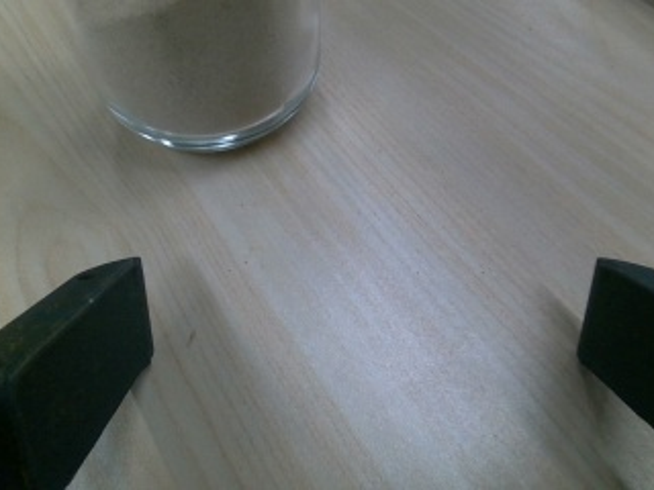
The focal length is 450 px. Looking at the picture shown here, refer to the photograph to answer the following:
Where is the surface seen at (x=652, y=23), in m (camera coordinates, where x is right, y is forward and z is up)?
(0.067, 0.091, 0.045)

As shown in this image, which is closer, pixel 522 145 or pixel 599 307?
pixel 599 307

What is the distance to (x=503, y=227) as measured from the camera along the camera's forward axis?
0.222 feet

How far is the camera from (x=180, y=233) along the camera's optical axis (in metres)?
0.067

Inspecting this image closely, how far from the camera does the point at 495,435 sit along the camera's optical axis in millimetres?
54

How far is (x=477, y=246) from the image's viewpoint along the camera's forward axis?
66 mm

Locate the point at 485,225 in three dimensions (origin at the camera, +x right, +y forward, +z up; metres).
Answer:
(0.024, 0.068, 0.003)

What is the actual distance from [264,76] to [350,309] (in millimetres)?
37

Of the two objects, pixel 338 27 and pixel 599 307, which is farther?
pixel 338 27

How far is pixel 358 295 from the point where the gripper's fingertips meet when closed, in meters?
0.050

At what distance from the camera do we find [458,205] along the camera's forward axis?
0.070m

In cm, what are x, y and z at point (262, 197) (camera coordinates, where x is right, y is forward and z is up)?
(-1.0, 7.0, 0.8)

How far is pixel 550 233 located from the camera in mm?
67

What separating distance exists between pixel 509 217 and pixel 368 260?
23 mm

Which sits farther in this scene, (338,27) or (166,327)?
(338,27)

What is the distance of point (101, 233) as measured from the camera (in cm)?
6.7

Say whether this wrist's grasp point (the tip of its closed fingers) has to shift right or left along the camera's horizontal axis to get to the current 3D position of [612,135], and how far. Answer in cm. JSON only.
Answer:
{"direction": "right", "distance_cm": 4.1}

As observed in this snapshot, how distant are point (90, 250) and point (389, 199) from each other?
0.046 m

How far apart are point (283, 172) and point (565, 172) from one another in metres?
0.046

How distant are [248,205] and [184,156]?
15 mm

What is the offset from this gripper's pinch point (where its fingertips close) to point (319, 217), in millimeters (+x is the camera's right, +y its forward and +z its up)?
(-9, -44, 11)

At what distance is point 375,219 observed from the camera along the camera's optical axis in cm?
6.8

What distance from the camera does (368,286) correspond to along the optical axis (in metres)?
0.063

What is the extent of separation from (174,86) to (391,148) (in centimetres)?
3.5

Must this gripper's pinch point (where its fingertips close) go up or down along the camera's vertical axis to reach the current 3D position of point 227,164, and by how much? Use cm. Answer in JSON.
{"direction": "up", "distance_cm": 2.0}
